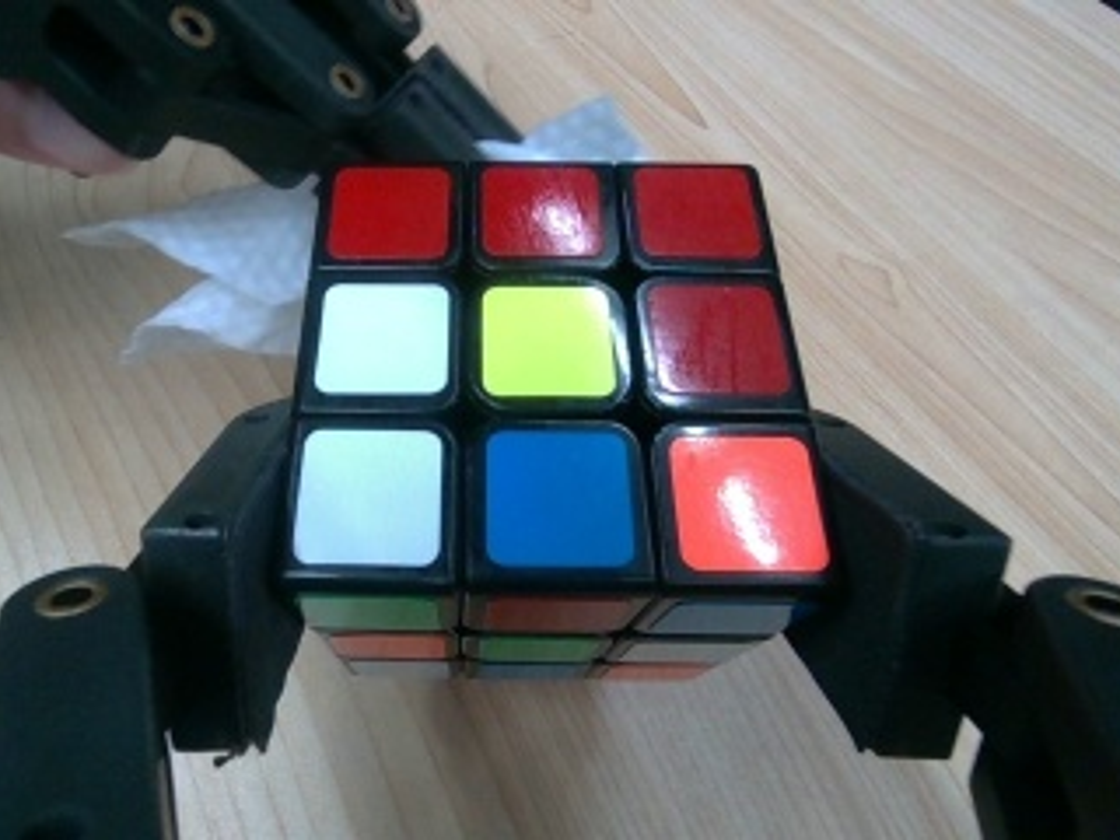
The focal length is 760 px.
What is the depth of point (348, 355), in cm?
7.6
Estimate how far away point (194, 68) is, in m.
0.088
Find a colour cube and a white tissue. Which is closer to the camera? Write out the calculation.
Colour cube: at (558, 516), depth ≈ 6.8 cm
White tissue: at (239, 236), depth ≈ 12.5 cm
Depths: 6.8 < 12.5
Answer: colour cube
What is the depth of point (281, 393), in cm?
18.3
